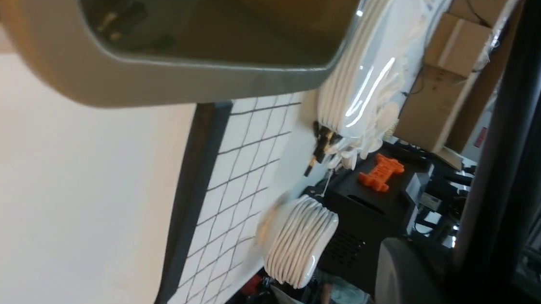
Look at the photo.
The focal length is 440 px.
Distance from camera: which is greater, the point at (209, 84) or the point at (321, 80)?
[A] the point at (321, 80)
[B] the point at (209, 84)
[A]

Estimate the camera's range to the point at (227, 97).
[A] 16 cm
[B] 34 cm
[A]

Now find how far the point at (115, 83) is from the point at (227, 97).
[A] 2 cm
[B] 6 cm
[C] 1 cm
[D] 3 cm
[B]

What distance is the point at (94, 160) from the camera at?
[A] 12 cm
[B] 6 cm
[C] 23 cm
[C]

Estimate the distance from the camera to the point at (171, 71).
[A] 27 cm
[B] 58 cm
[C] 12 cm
[C]

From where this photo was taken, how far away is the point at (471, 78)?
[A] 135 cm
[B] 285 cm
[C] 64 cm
[A]

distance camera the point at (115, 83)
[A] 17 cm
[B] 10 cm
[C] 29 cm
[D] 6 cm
[B]

